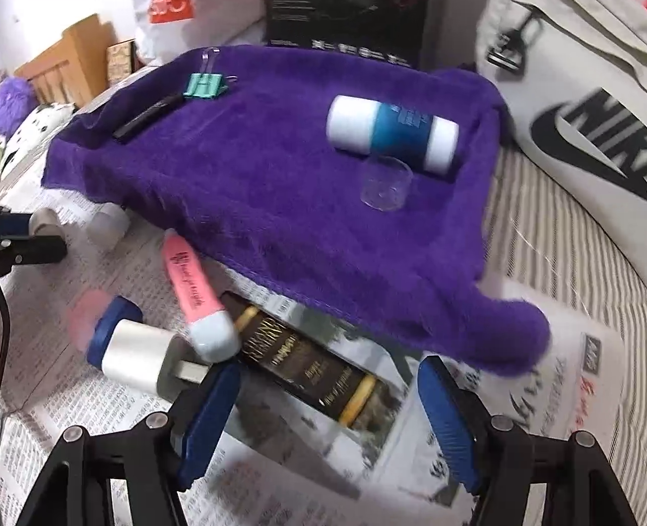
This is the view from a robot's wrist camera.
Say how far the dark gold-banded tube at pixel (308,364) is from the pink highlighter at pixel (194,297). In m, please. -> Roughly 0.052 metres.
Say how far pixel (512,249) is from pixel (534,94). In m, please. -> Roughly 0.130 metres.
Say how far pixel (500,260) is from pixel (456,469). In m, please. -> Roughly 0.120 metres.
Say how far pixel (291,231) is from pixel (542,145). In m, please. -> Roughly 0.209 metres.
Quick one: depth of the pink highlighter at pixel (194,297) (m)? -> The depth is 0.114 metres.
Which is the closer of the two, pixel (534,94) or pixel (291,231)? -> That's pixel (291,231).
